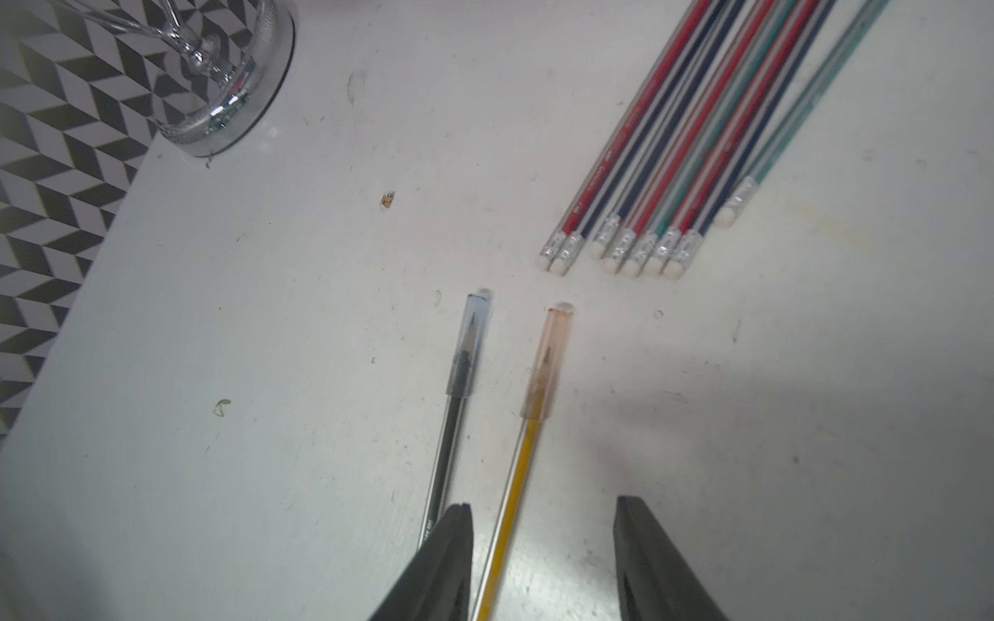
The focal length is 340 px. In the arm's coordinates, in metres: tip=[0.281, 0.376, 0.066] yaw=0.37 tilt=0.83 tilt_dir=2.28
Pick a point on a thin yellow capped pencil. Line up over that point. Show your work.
Thin yellow capped pencil: at (521, 472)
Going straight down, the gripper lands at: (568, 498)
Offset right in the picture ≈ -0.019 m
Offset up in the picture ≈ 0.009 m
Picture right, in the arm's axes = (cos(yaw), sin(yaw)) = (cos(0.37), sin(0.37)) = (0.932, 0.362)
Picture up, in the arm's axes = (-sin(yaw), cos(yaw)) = (-0.362, 0.932)
Move = offset right × picture right + offset up × picture up = -0.019 × (0.932, 0.362) + 0.009 × (-0.362, 0.932) = (-0.021, 0.002) m
Target = tip + move = (0.281, 0.376) + (-0.021, 0.002) = (0.260, 0.378) m
Length of the move = √((-0.021)² + 0.002²) = 0.021 m
Already lined up (within 0.02 m)? 0.021 ≥ 0.02, so no
